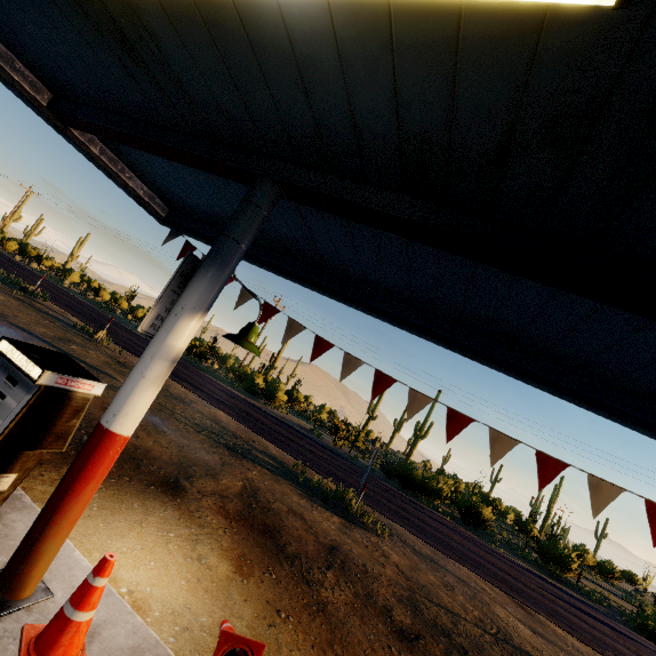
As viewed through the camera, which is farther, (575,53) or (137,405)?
(137,405)

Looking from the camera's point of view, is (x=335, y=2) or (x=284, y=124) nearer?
(x=335, y=2)

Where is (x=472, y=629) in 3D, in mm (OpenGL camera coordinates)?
(2700, -5662, -7012)

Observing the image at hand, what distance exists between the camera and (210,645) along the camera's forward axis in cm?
353

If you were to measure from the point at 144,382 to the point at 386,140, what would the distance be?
8.48 ft

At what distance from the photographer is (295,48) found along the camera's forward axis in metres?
2.14

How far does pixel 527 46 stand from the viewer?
5.14ft

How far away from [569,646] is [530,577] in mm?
7025

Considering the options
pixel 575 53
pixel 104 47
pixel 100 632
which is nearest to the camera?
pixel 575 53

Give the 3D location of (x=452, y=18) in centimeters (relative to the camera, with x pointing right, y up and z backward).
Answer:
(54, 135, -161)

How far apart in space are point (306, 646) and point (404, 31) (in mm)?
5714

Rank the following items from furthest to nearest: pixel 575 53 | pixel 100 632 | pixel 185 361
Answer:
1. pixel 185 361
2. pixel 100 632
3. pixel 575 53

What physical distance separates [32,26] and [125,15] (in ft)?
5.36

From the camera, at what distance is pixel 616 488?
3864mm

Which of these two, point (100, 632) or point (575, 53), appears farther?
point (100, 632)

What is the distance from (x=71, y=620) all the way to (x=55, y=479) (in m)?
2.90

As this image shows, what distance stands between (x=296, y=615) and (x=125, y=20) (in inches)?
251

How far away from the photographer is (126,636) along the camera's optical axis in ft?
9.55

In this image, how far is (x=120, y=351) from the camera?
1457 cm

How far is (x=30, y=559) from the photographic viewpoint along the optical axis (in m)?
2.66

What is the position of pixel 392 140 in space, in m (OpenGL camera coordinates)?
(0.42, 1.24, -2.43)

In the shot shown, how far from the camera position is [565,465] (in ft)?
13.2

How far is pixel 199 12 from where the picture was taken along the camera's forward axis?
223 cm
